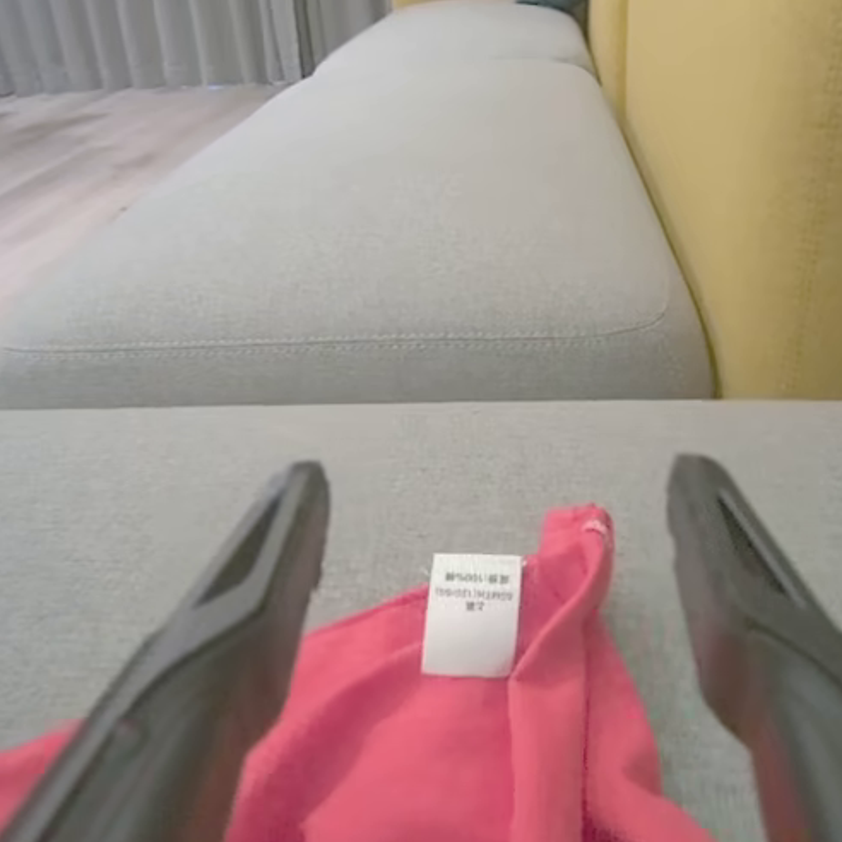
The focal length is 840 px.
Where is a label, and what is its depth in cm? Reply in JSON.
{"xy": [471, 616], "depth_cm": 23.0}
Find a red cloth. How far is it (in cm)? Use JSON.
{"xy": [449, 796], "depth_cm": 20.0}
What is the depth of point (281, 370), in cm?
59.4
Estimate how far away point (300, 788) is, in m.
0.206
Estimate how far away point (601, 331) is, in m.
0.597
